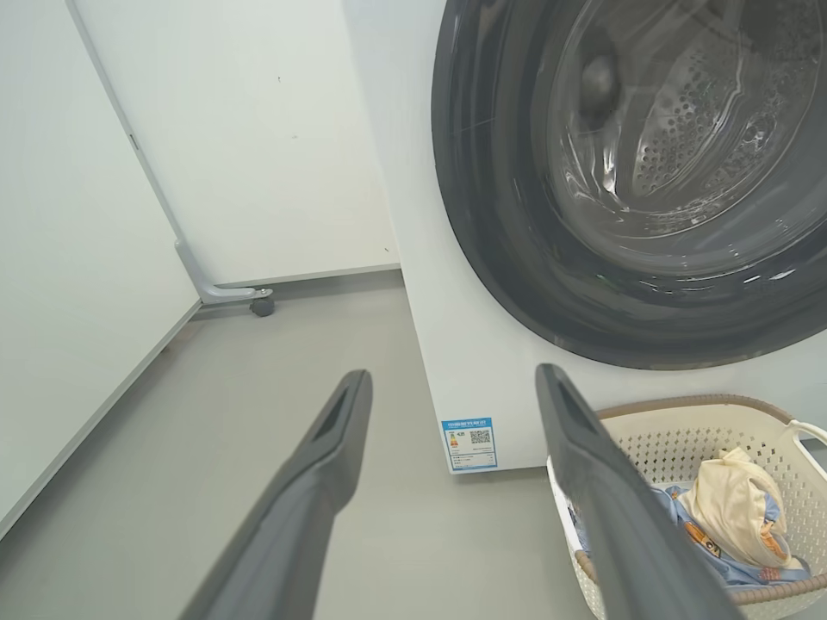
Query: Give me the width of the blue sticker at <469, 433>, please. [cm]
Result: About 6.3 centimetres.
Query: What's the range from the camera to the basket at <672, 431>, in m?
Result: About 0.530 metres.
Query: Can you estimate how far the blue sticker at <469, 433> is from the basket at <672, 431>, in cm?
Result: About 25.6 centimetres.
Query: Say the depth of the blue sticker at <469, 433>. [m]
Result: About 0.556 metres.
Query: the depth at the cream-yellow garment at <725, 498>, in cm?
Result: About 44.8 centimetres.
